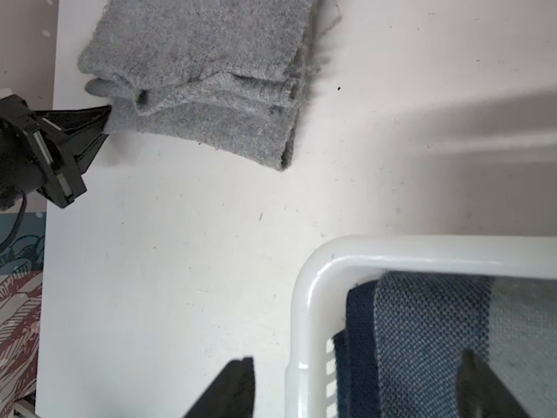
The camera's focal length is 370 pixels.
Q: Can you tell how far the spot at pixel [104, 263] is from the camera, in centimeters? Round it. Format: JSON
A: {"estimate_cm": 52}
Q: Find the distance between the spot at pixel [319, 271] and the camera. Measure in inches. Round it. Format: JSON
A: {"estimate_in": 7}
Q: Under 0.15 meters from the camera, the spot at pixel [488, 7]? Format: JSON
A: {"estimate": false}
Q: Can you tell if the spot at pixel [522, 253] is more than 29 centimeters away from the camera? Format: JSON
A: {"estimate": false}
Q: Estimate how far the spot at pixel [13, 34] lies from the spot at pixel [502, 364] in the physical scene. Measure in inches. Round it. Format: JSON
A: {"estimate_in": 30}
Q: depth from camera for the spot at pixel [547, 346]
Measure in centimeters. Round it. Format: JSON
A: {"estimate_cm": 13}
